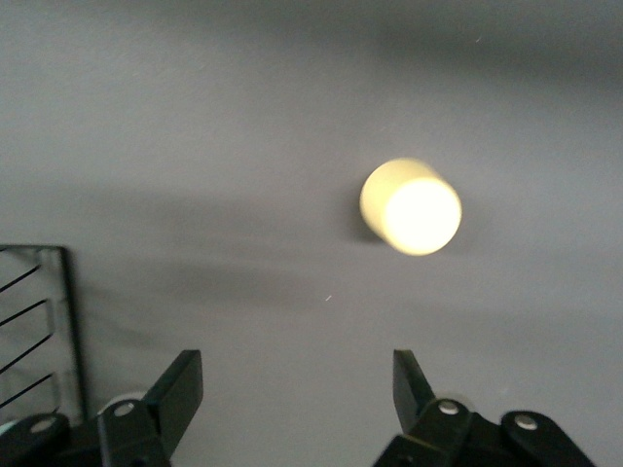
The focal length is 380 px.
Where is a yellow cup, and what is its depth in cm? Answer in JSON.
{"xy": [411, 207], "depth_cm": 27.6}
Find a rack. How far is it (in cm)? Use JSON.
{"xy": [39, 321], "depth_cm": 40.5}
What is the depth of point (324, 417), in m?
0.421
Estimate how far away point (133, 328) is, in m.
0.403
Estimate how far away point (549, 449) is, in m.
0.089
